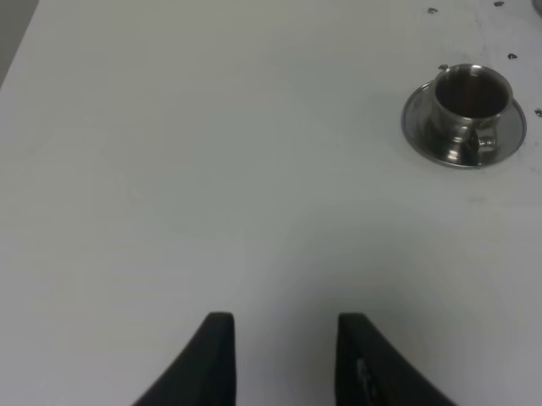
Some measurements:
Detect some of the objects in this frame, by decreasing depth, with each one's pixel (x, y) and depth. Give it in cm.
- metal cup: [468, 101], 42.4 cm
- metal saucer: [511, 128], 42.4 cm

